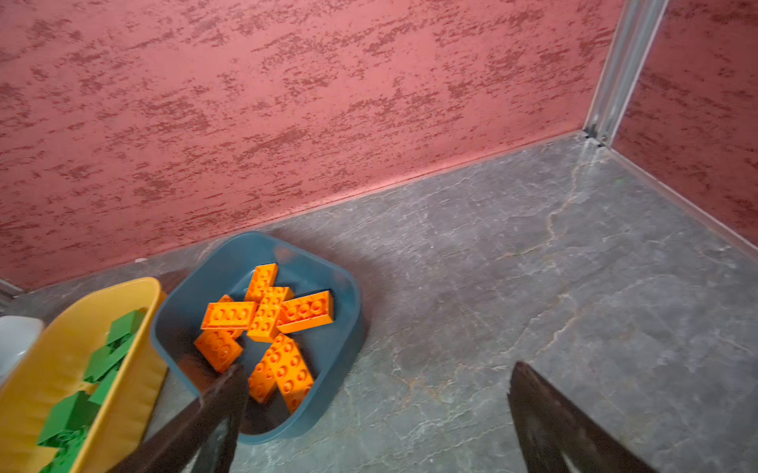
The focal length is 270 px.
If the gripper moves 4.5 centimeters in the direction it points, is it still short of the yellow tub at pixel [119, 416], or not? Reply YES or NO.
YES.

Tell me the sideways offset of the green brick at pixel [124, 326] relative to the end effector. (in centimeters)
33.5 centimeters to the left to line up with the green brick at pixel [124, 326].

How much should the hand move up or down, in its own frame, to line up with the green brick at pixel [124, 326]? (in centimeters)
For the arm to point straight at the green brick at pixel [124, 326], its up/down shift in the tool frame is 18.5 centimeters down.

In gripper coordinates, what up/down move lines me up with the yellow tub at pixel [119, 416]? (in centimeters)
For the arm to point straight at the yellow tub at pixel [119, 416], its up/down shift in gripper coordinates is 19.0 centimeters down.

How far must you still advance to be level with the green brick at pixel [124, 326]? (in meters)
About 0.209 meters.

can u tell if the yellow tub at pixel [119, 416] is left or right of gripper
Left, as far as I can tell.

